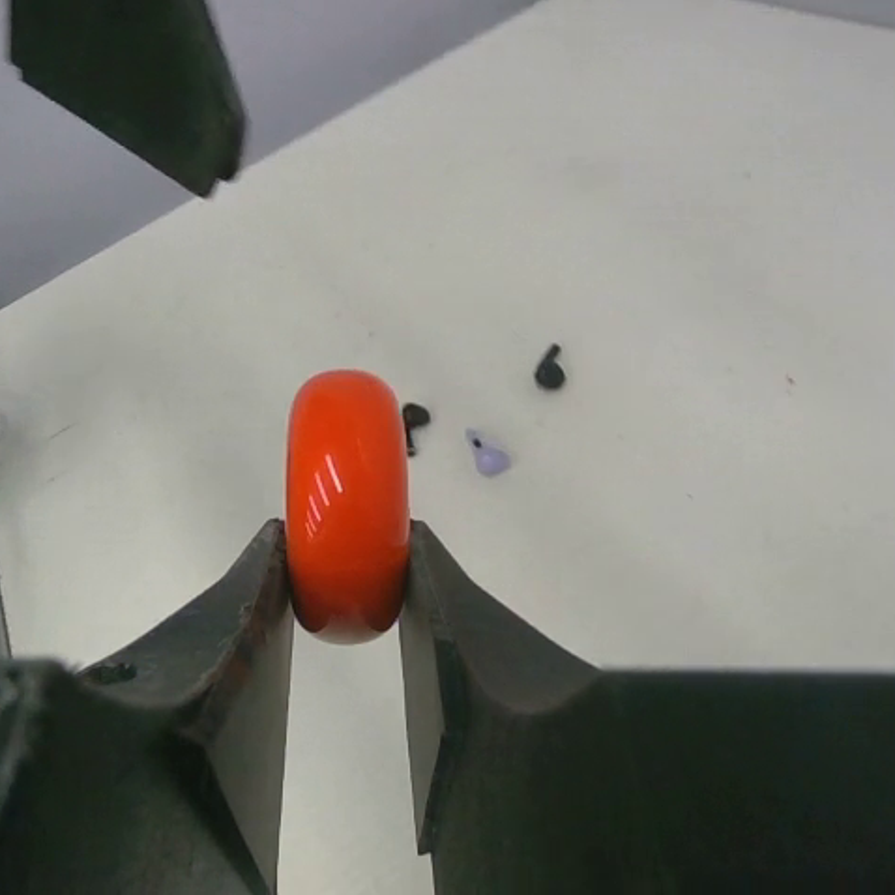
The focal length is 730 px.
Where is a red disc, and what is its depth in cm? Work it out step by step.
Position in the image: (347, 454)
Edges: (348, 371), (348, 643)
Apparent size = 643 - 371 = 272 px
Physical size ≈ 4.8 cm
Distance from the camera = focal length · physical size / apparent size = 730 · 4.8 / 272 = 12.9 cm
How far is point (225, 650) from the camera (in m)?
0.083
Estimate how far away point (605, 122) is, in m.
0.536
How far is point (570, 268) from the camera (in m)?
0.450
